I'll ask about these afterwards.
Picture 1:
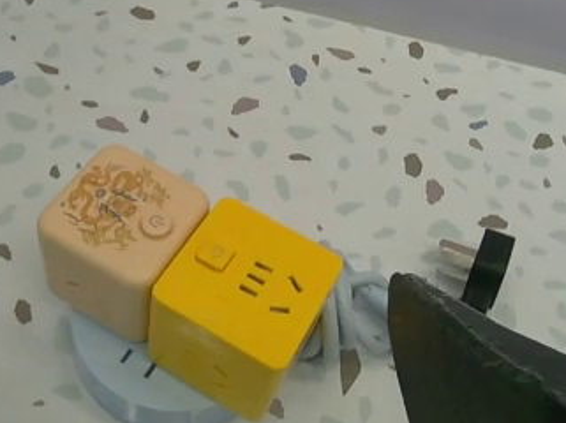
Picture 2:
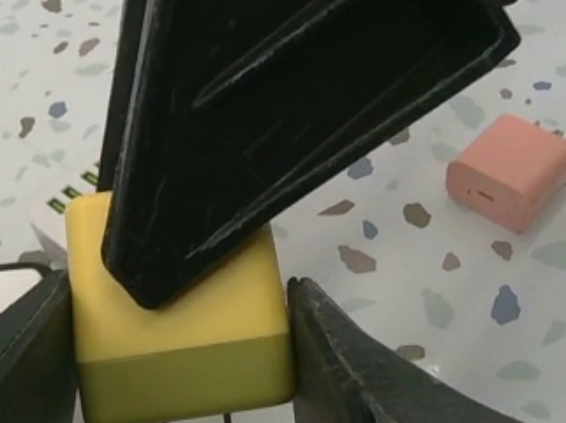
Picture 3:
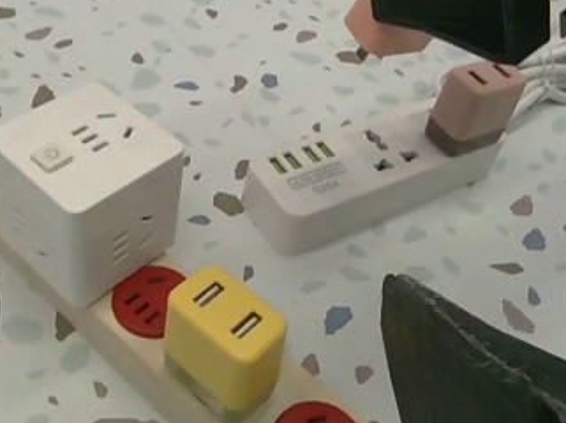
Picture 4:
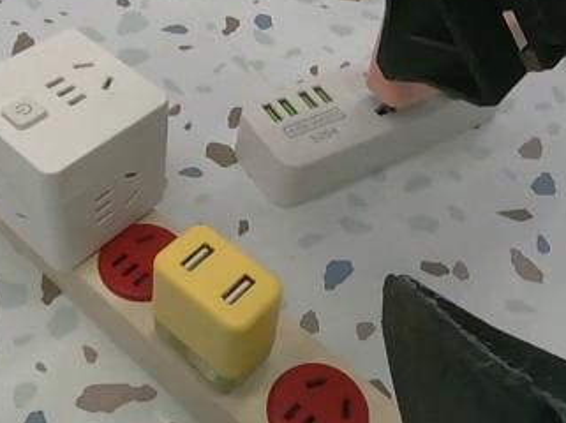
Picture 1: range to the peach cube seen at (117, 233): 276 millimeters
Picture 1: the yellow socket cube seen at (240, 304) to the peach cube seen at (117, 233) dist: 57 millimeters
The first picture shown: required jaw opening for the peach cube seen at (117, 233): 54 millimeters
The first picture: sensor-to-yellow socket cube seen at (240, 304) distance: 262 millimeters
